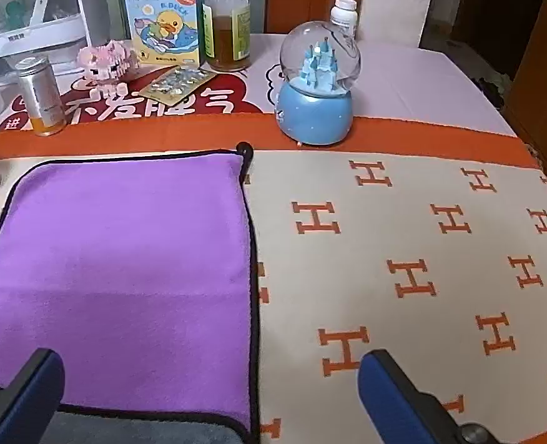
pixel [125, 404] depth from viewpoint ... 26.4 cm.
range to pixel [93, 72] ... 49.7 cm.
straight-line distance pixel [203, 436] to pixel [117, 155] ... 34.7 cm.
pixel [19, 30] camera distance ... 47.1 cm.
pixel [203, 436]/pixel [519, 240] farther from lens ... Pixel [519, 240].
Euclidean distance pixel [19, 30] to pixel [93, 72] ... 17.6 cm.
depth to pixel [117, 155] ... 44.7 cm.
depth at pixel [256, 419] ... 27.2 cm.
